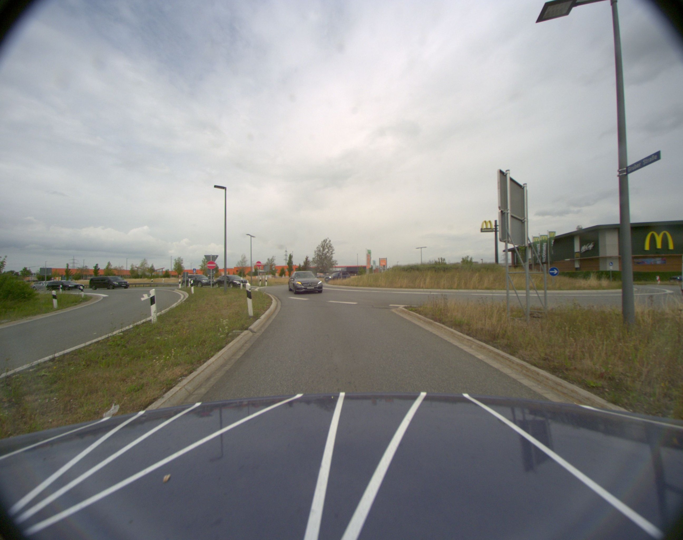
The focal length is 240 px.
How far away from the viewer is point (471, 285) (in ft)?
50.3

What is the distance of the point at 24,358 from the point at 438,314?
32.5 ft

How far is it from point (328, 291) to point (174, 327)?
10760 mm

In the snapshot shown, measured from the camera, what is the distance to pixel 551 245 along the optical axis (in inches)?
1935

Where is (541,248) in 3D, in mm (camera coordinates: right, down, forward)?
(43266, -5200, 52241)

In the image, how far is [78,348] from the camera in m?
5.65

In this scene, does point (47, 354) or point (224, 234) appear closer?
point (47, 354)

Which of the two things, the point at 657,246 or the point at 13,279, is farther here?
the point at 657,246

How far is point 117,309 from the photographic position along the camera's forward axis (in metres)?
12.7

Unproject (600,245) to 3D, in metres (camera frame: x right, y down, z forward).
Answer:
(45.14, -4.73, 42.01)

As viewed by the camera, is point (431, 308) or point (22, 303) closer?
point (431, 308)

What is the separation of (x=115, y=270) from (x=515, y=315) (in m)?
103

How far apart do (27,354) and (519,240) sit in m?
12.1

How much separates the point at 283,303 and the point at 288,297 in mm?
2407

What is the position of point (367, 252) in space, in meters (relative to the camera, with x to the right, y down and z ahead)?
(7.11, -5.74, 70.15)

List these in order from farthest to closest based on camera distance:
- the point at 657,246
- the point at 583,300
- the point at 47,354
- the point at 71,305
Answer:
the point at 657,246
the point at 71,305
the point at 583,300
the point at 47,354

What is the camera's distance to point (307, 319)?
7971 mm

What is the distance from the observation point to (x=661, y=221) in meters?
38.2

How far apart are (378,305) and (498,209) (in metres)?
6.29

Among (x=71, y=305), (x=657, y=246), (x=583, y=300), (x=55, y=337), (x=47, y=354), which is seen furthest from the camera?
(x=657, y=246)

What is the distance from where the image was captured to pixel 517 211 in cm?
590

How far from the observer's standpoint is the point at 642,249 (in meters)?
39.5

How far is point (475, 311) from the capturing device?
6.78m
